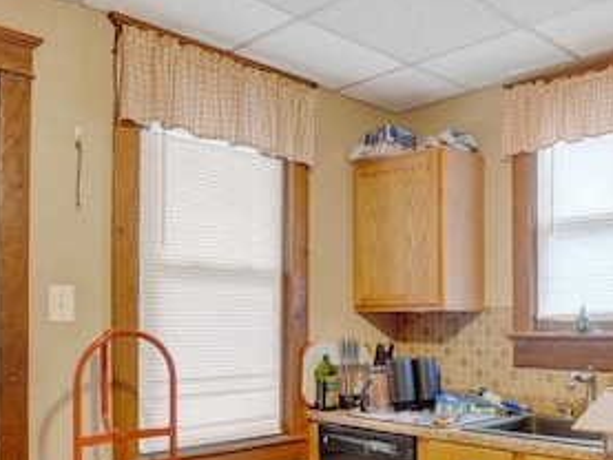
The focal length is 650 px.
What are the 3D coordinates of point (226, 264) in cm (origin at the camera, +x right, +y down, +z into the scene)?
(-33, 17, 309)

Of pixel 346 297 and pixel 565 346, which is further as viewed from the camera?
pixel 346 297

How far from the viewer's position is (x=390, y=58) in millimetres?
3031

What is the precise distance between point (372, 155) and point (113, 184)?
1.27 meters

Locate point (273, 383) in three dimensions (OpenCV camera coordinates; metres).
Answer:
(-0.15, 0.75, 3.16)

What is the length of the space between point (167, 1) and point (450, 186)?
1.38 m

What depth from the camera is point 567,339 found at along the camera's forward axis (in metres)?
2.73

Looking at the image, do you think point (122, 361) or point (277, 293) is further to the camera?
point (277, 293)

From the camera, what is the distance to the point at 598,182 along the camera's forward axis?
2761 millimetres

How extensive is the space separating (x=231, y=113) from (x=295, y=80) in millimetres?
420

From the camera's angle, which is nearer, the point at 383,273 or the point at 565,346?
the point at 565,346

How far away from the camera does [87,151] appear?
276 cm

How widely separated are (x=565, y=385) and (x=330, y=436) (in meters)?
1.13

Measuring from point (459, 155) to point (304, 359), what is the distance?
1251mm

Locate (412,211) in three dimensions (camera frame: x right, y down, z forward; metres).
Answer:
(0.53, -0.09, 3.19)

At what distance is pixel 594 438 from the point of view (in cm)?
239

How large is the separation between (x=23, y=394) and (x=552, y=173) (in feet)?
7.68

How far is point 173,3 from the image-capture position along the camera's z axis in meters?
2.71

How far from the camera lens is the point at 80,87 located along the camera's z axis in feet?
9.12

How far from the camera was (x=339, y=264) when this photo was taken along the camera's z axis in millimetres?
3461

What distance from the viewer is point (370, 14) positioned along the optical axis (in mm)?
2633
